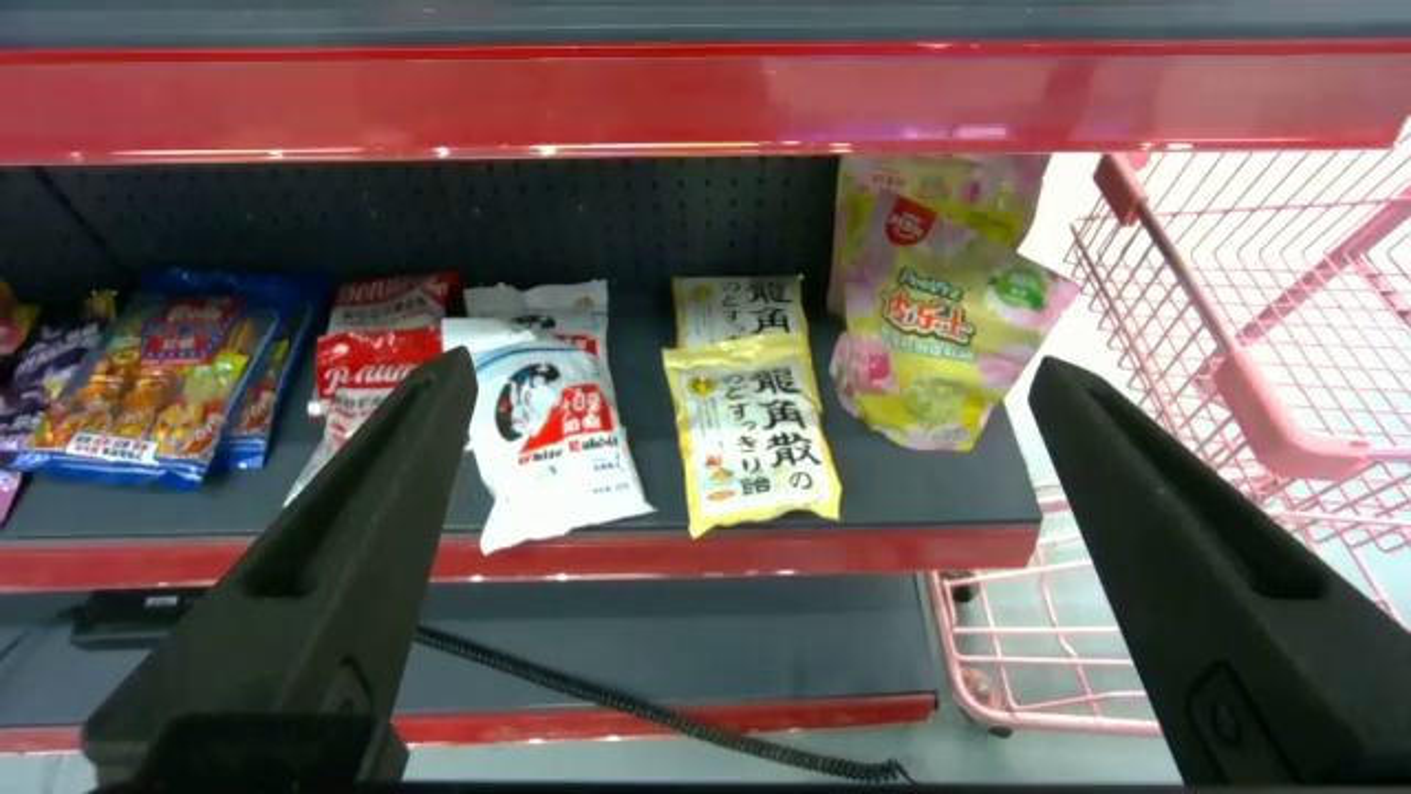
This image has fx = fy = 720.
I'm curious how wide the yellow bag @ 752,428 is. In mm, please.
The width of the yellow bag @ 752,428 is 121 mm.
